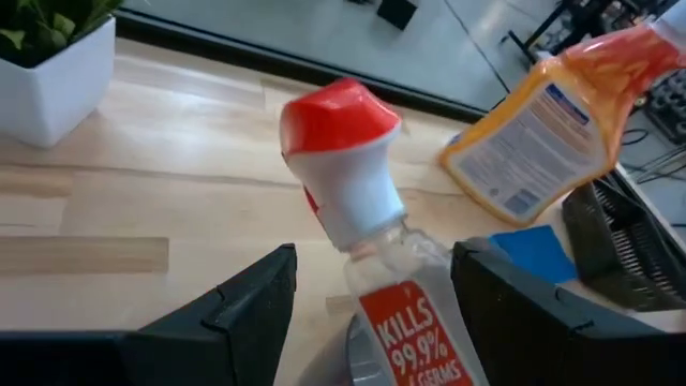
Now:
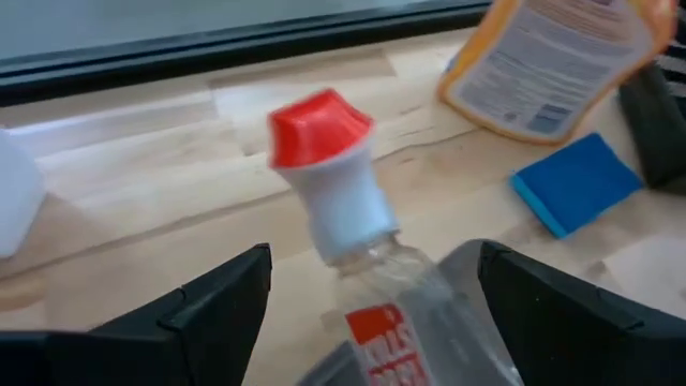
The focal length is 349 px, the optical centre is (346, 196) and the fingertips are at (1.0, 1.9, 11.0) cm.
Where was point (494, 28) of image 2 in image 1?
[501, 118]
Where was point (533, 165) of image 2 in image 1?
[502, 234]
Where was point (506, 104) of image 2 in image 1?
[494, 180]
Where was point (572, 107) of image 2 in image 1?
[541, 197]
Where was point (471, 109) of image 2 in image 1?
[464, 178]
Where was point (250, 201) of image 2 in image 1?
[277, 182]
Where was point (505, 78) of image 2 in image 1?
[499, 159]
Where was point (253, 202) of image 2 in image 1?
[279, 184]
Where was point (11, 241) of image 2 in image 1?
[53, 136]
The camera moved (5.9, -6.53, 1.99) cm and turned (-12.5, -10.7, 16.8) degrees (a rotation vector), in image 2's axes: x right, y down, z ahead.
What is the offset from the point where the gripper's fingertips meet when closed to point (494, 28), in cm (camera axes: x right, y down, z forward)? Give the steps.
In image 1: (501, 118)
Lens distortion: small
Corrected for the turn = (501, 118) rotated by (12.5, 10.7, -16.8) degrees = (558, -44)
Disparity in y = -44 − 28 = -72 px
Pixels from centre = -44 − 196 = -240 px
Depth = (focal length × move down − pixels from centre × move ahead) / disparity = (349 × (-6.53) − (-240) × 1.99) / (-72) = (-2278.97 − (-477.6)) / (-72) = -1801.37 / (-72) = 25.0 cm
Right of the camera ≈ 10.8 cm
Down from the camera ≈ -12.2 cm
From the fingertips = (right, down, depth) − fingertips = (10.8, -12.2, 25.0) − (1.0, 1.9, 11.0) = (9.8, -14.1, 14.0) cm
Would closing now pinch that exact spot? no
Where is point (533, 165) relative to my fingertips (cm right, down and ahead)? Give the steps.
In image 1: (502, 234)
Lens distortion: small
Corrected for the turn = (502, 234) rotated by (12.5, 10.7, -16.8) degrees = (584, 95)
Disparity in y = 95 − 165 = -70 px
Pixels from centre = 95 − 196 = -101 px
Depth = (focal length × move down − pixels from centre × move ahead) / disparity = (349 × (-6.53) − (-101) × 1.99) / (-70) = (-2278.97 − (-200.99)) / (-70) = -2077.98 / (-70) = 29.7 cm
Right of the camera ≈ 16.1 cm
Down from the camera ≈ -2.6 cm
From the fingertips = (right, down, depth) − fingertips = (16.1, -2.6, 29.7) − (1.0, 1.9, 11.0) = (15.1, -4.5, 18.7) cm
Would closing now pinch that exact spot? no
